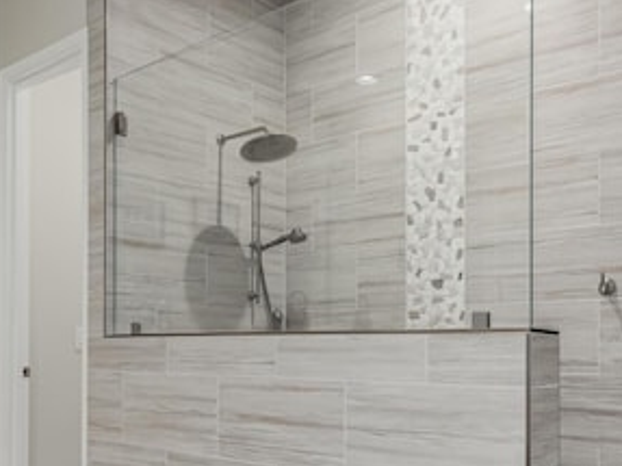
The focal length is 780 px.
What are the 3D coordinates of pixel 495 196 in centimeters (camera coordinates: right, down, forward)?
(53, -10, 227)

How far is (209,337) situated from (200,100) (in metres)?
0.94

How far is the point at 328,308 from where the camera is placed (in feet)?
7.94

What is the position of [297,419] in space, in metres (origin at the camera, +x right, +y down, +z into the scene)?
(-0.04, 0.59, 2.42)

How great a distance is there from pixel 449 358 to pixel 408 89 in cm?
87

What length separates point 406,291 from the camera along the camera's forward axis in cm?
229

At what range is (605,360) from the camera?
2871mm

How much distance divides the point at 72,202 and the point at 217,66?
1.65 meters

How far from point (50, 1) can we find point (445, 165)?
2.27m

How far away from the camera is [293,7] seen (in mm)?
3002

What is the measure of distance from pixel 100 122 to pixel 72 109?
43.8 inches

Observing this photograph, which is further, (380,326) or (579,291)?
(579,291)

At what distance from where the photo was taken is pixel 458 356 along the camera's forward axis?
2071mm

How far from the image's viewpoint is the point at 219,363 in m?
2.70

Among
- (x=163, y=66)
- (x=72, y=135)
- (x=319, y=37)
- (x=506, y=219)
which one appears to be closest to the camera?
(x=506, y=219)

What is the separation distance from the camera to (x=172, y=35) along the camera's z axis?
370 centimetres

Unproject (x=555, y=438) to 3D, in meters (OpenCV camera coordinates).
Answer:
(0.65, 0.55, 2.04)

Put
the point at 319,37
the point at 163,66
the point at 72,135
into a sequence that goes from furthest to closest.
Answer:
the point at 72,135, the point at 163,66, the point at 319,37

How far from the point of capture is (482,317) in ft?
7.06

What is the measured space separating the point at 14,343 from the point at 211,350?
5.26 feet

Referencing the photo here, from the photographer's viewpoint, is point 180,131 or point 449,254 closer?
point 449,254

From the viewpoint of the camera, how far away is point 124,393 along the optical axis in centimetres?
310

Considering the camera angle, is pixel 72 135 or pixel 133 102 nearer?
pixel 133 102
